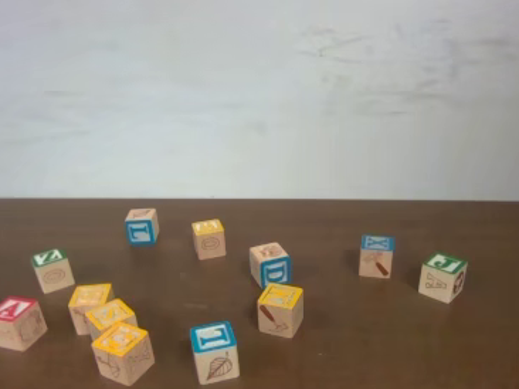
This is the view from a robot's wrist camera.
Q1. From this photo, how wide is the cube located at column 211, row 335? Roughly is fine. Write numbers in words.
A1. twenty-nine millimetres

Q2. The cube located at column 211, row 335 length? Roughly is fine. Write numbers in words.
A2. forty-two millimetres

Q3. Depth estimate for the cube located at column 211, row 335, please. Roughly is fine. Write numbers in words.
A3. three hundred thirty-eight millimetres

